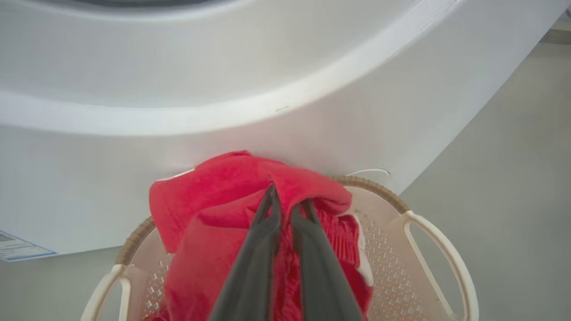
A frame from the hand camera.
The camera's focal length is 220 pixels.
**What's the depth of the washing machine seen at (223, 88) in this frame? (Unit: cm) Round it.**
around 16 cm

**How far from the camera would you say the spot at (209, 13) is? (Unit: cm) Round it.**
around 12 cm

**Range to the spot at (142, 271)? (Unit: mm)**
around 204 mm

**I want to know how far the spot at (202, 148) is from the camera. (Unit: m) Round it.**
around 0.19 m

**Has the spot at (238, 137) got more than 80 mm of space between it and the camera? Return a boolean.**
true

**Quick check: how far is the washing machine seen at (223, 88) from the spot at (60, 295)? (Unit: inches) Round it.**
around 15 in

